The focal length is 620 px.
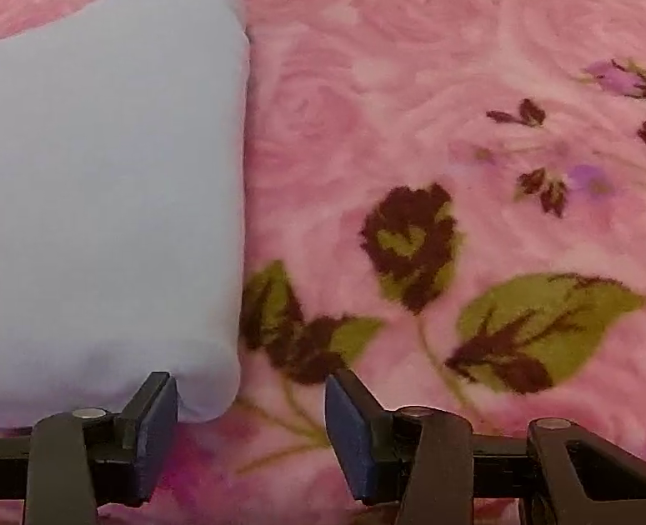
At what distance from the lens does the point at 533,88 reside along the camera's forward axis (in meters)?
0.30

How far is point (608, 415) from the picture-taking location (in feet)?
0.66

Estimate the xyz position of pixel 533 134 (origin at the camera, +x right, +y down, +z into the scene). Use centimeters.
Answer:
(10.1, -5.9, 27.9)

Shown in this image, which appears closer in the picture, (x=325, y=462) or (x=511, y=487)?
(x=511, y=487)

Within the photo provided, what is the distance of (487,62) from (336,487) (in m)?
0.23

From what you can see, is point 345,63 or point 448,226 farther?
point 345,63

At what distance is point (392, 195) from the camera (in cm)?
26.7

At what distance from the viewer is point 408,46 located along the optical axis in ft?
1.09

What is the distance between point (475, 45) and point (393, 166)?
10.8cm

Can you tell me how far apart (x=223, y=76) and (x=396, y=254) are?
5.55 inches

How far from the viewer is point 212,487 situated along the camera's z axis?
20.8 cm

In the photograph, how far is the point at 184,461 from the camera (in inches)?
8.40

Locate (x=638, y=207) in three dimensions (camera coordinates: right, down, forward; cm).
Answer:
(14.1, -2.2, 24.9)

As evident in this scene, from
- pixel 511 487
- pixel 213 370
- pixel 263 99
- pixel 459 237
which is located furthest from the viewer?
pixel 263 99

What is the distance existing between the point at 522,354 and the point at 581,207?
0.248ft

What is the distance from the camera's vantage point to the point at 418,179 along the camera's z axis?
10.61 inches

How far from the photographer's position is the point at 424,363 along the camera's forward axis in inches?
8.80

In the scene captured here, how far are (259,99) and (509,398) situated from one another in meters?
0.20

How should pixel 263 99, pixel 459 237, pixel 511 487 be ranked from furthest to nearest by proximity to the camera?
pixel 263 99 > pixel 459 237 > pixel 511 487

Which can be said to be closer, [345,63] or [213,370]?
[213,370]

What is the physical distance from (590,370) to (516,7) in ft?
0.79

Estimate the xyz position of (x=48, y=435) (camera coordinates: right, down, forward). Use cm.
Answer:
(-4.1, 2.7, 8.5)

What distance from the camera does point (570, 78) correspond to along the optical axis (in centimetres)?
30.4
